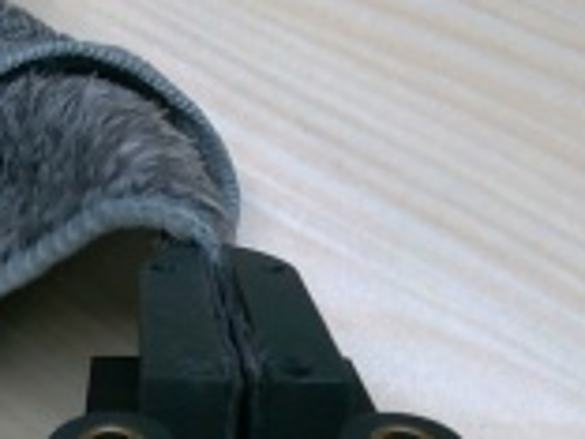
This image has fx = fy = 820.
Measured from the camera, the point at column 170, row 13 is 23 cm away.
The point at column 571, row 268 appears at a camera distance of 21 cm.
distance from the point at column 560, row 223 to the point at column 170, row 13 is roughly 12 cm
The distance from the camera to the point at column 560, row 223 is 21 cm.
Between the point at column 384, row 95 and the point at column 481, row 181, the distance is 3 cm.
